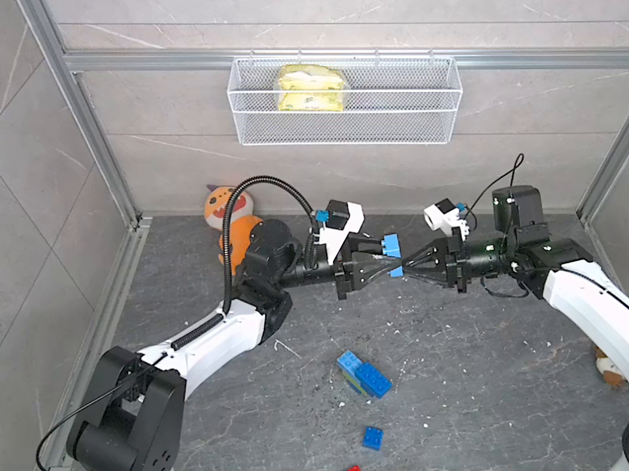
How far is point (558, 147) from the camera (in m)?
1.11
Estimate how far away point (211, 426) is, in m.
0.89
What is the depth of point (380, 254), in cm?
70.4
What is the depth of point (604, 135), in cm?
109.2
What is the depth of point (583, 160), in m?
1.15
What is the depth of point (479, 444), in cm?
86.3
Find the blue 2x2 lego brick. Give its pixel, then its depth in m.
(373, 438), 0.852 m
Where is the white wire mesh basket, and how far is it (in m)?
(299, 102), 0.883 m
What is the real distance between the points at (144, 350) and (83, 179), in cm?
71.1
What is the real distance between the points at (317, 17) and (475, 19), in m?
0.29
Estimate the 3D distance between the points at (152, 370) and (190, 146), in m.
0.74
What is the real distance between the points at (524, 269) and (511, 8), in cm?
54.1
